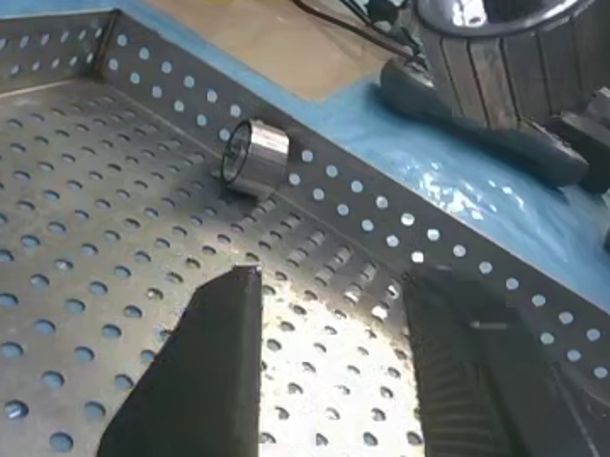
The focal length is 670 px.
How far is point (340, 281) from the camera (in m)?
0.296
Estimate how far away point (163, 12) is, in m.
0.518
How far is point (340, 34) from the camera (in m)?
0.760
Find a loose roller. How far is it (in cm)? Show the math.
Location: (257, 155)
Opposite edges: (245, 195), (269, 124)
Apparent span = sqrt((269 - 245)**2 + (195 - 124)**2) = 75 px
Real span ~ 3.6 cm
Depth = focal length * real span / apparent span = 670 * 3.6 / 75 = 32.2 cm
